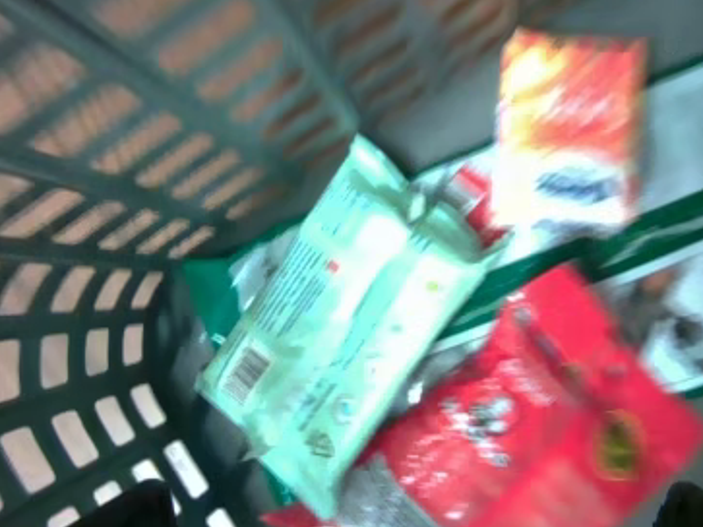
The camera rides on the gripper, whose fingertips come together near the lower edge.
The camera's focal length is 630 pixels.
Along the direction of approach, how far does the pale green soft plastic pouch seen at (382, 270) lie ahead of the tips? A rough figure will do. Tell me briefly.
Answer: Close to 15 centimetres.
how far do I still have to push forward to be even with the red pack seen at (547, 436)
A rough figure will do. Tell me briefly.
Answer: Approx. 12 centimetres.
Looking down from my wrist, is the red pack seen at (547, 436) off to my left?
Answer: no
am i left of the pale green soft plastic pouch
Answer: no
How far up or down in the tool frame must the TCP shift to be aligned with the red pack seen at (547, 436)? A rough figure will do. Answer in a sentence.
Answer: For the arm to point straight at the red pack seen at (547, 436), its up/down shift in the gripper's frame is 9 centimetres down.
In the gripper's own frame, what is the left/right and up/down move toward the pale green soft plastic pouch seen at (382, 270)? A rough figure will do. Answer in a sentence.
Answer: The gripper should go 1 centimetre left and 3 centimetres down.
